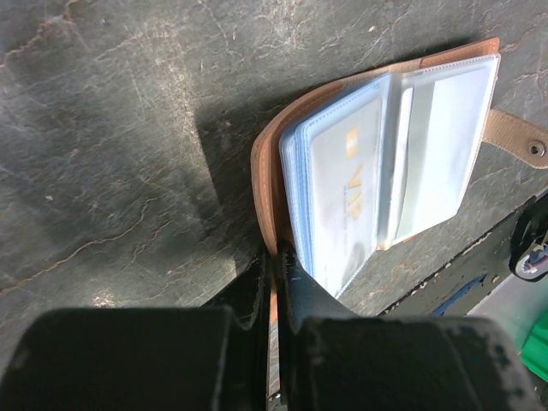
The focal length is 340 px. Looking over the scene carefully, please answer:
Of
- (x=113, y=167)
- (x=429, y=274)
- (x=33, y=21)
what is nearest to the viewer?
(x=33, y=21)

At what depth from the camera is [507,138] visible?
0.632 ft

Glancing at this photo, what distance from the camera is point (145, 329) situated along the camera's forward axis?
33 millimetres

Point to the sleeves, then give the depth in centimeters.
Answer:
(342, 189), 13.5 centimeters

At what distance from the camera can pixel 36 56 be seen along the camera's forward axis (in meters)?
0.08

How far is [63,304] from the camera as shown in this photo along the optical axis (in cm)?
11.1

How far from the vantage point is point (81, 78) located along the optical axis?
0.09 metres

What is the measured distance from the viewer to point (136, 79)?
94 millimetres

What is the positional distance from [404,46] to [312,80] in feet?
0.17

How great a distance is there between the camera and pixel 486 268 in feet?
1.13

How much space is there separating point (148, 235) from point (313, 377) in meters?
0.10

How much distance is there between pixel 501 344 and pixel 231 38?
4.07 inches

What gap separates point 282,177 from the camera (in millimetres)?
119

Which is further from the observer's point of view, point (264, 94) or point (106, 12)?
point (264, 94)

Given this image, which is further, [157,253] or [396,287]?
[396,287]

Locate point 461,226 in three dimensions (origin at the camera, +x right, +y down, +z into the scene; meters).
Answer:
(0.145, 0.016, 0.266)

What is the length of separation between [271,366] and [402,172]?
0.11 m

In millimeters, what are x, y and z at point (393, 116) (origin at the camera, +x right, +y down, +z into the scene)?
(50, -39, 145)
